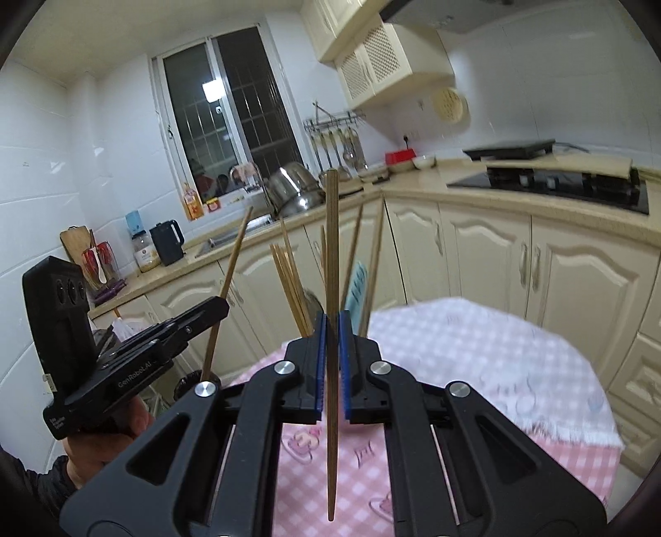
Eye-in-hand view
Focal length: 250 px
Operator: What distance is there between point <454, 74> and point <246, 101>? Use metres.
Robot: Roughly 1.35m in a straight line.
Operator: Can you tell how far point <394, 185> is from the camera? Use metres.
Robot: 1.27m, roughly.
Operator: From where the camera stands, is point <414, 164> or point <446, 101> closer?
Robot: Point <446, 101> is closer.
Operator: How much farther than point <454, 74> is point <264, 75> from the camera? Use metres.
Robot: Around 0.45m, I think.
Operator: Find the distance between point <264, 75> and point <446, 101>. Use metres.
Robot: Approximately 1.26m.
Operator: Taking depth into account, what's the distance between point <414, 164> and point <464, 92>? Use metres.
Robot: Close to 0.64m.
